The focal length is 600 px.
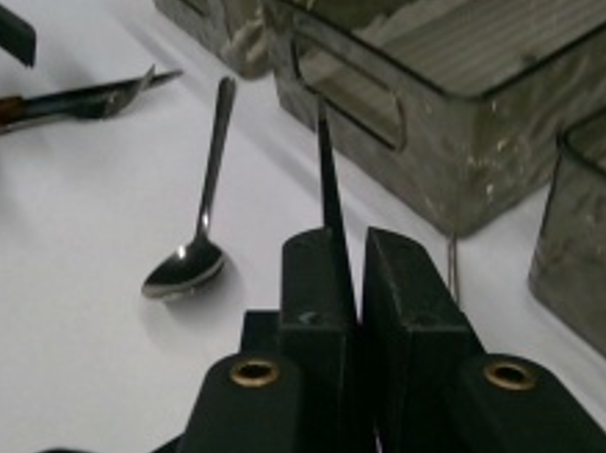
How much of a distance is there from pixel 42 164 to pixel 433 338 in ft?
1.10

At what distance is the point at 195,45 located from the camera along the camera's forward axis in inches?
16.68

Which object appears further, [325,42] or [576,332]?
[325,42]

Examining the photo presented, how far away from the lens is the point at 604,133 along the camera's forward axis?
0.666 ft

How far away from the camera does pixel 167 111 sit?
1.222 feet

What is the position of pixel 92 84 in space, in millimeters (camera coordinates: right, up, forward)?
(-144, 97, 408)

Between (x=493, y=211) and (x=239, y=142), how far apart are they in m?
0.15

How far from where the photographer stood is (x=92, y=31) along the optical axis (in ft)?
1.51

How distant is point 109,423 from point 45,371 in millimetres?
43

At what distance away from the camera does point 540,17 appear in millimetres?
379

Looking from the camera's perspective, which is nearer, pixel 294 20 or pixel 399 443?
pixel 399 443

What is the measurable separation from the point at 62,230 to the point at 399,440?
0.905 feet

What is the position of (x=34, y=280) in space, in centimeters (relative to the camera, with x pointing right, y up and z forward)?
(-13.2, -2.7, 29.1)

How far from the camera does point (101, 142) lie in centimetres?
36.1

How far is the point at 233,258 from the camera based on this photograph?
28.1 centimetres

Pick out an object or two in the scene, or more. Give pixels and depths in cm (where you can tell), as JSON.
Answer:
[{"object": "thin metal stick", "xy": [327, 178]}, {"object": "steel spoon", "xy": [186, 266], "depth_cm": 26.8}]

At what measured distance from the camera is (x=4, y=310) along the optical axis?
0.920 feet

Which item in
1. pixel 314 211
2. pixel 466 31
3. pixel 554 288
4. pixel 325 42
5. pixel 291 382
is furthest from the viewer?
pixel 466 31
